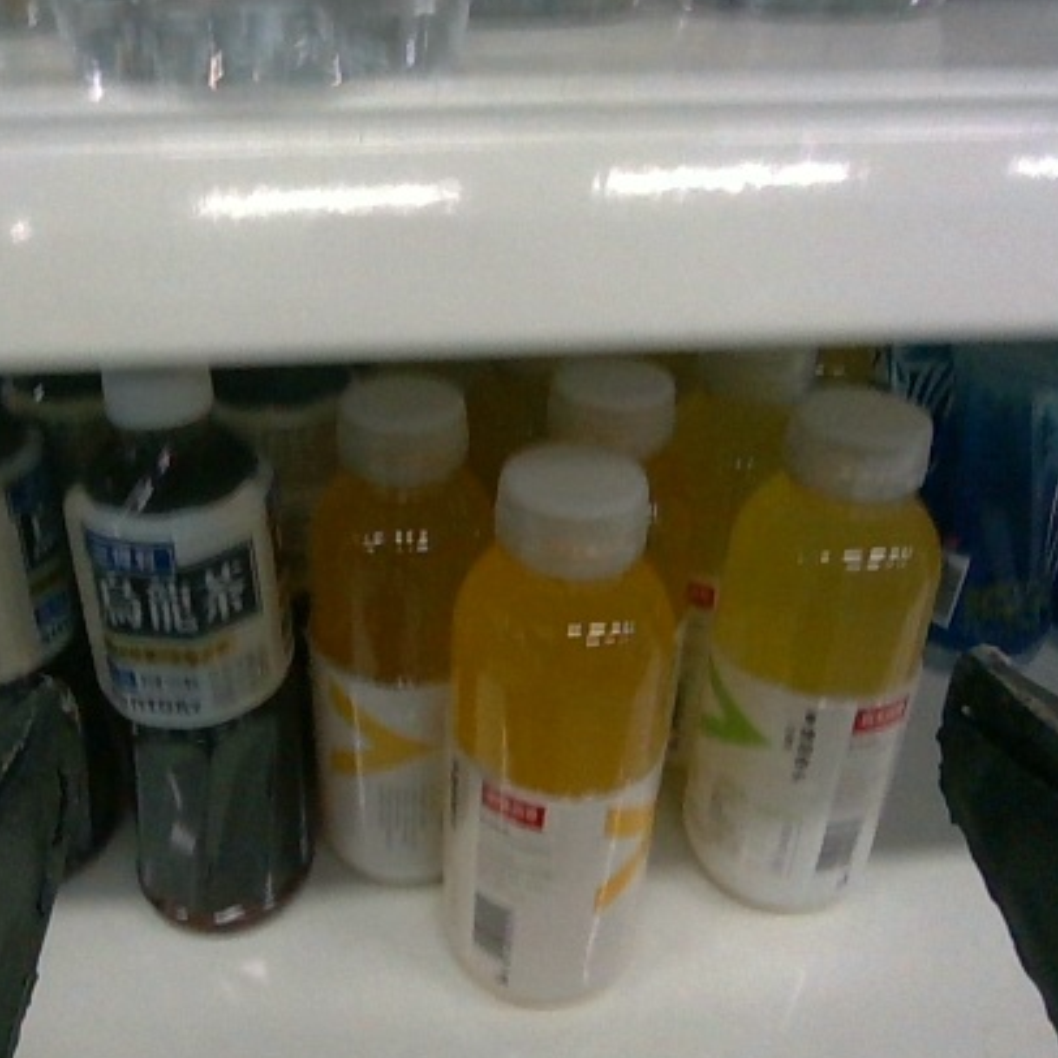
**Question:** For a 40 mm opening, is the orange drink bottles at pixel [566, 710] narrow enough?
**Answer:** No.

